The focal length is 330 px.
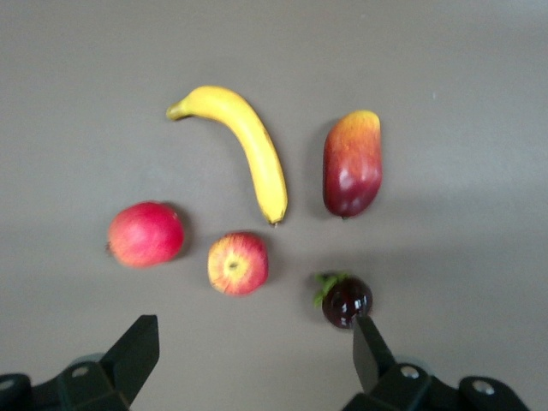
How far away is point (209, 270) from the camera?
1.170ft

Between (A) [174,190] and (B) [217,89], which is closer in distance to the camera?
(B) [217,89]

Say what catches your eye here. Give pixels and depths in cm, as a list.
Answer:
- apple (238,264): 35.4 cm
- dark purple fruit (347,300): 36.2 cm
- plain red fruit (145,234): 35.0 cm
- long yellow banana (244,145): 37.5 cm
- red-yellow mango-like fruit (352,163): 35.2 cm

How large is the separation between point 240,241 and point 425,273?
23.1cm

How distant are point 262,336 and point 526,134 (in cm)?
40.5

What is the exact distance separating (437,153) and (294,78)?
0.20 metres

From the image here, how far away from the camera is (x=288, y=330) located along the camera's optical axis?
416 millimetres

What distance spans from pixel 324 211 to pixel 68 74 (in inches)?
14.33

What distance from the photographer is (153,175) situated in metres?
0.41

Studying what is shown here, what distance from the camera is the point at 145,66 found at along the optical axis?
0.41 meters

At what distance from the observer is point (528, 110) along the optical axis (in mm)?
394

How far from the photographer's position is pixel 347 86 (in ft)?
1.32

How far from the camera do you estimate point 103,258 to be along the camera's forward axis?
0.42m

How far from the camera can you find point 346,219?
408 mm

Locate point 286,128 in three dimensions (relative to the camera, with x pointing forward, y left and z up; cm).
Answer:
(40.7, -1.2, 9.9)

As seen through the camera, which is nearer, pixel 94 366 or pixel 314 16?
pixel 94 366

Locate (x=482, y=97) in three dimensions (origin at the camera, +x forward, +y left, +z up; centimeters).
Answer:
(39.5, -24.7, 13.5)

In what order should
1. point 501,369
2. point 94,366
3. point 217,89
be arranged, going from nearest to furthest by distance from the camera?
point 94,366 → point 217,89 → point 501,369
